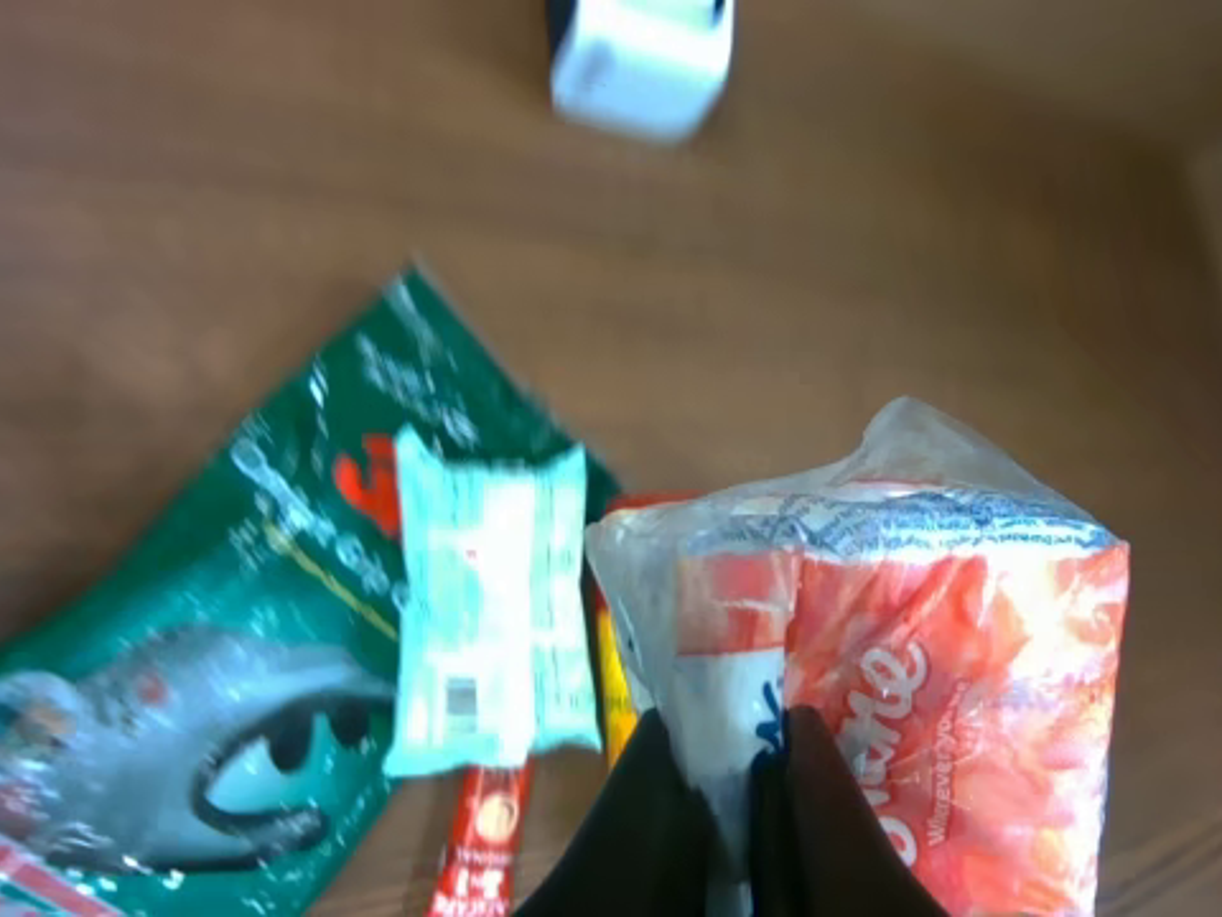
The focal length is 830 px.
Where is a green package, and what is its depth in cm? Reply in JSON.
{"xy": [148, 755], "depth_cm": 25.3}
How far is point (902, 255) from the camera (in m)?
0.58
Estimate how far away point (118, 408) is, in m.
0.29
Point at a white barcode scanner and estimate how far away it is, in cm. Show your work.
Location: (640, 49)
Edge pixels: (553, 71), (726, 71)
Size in the image = 726 - 553 = 173 px
True size ~ 9.0 cm
Distance = focal length * true size / size in the image = 830 * 9.0 / 173 = 43.2 cm
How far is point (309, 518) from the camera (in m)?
0.30
